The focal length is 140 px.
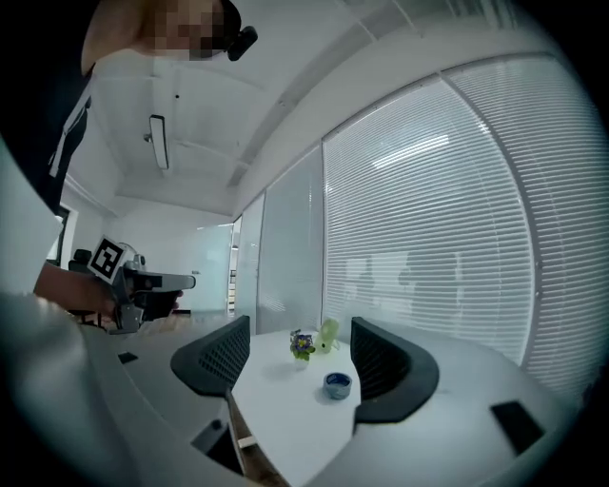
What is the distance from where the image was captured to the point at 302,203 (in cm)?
117.0

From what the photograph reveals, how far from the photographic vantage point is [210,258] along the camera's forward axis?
265.9 cm

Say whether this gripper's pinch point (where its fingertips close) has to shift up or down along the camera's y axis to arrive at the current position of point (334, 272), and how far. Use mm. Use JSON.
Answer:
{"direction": "down", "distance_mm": 115}

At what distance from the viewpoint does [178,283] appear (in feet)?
0.64

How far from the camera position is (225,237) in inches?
113.99

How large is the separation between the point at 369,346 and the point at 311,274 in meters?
0.93

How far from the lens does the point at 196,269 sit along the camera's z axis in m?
2.47

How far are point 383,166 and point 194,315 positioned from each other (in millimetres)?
3608

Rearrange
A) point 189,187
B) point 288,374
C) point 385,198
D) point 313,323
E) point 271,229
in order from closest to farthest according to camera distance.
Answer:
point 288,374 → point 385,198 → point 313,323 → point 271,229 → point 189,187

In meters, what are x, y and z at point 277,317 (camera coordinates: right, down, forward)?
(-0.271, 0.675, 1.230)

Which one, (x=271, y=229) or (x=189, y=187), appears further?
(x=189, y=187)

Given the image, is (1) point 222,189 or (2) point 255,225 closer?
(2) point 255,225

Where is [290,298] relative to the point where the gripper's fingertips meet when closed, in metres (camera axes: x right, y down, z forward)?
(-0.123, 0.387, 1.017)

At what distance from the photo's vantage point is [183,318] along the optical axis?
212.3 cm

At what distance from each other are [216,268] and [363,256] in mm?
2961

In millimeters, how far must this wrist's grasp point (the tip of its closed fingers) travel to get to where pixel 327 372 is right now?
531

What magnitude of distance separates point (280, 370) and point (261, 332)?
3.936 feet

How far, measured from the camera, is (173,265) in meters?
2.24

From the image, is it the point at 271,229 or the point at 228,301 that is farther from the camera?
the point at 228,301

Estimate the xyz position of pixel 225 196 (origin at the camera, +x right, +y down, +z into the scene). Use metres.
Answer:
(-1.906, -1.120, 3.000)

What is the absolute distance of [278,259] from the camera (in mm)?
1342

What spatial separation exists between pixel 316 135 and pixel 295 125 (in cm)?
59.2

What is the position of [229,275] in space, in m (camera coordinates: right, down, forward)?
(-1.583, 0.641, 2.718)

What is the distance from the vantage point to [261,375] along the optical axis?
1.319ft

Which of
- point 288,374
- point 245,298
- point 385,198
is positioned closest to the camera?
point 288,374

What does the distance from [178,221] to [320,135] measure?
3.15 meters

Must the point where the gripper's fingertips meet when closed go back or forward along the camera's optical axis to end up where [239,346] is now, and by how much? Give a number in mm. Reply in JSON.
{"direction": "back", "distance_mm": 34}
